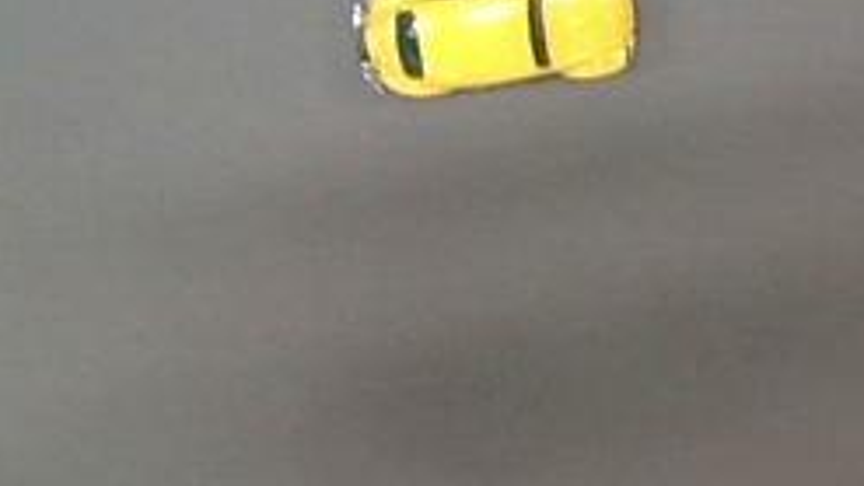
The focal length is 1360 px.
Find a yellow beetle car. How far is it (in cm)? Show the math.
Location: (480, 26)
Opposite edges: (359, 42), (634, 12)
Span in pixels = √((634 − 359)² + (42 − 12)²) = 277 px
True span ≈ 10.8 cm
Distance from the camera = focal length × true span / span in pixels = 1360 × 10.8 / 277 = 53.0 cm
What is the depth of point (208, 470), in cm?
59.9
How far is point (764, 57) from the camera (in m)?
0.55
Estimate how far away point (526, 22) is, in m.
0.52
